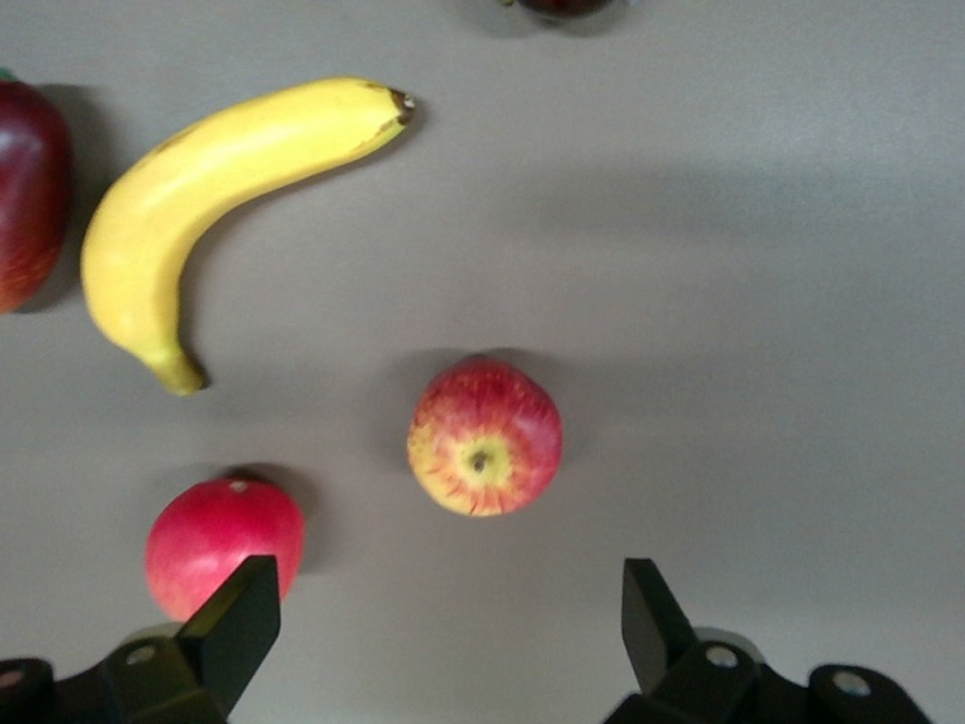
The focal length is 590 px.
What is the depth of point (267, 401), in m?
0.324
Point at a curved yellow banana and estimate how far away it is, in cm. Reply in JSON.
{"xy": [196, 196], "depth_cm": 25.4}
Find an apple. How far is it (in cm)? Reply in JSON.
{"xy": [486, 436], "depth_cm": 26.2}
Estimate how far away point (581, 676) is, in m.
0.389
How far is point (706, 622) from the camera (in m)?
0.374
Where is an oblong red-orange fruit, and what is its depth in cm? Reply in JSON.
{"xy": [29, 190], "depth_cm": 25.0}
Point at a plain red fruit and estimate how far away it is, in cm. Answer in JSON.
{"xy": [225, 543], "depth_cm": 28.3}
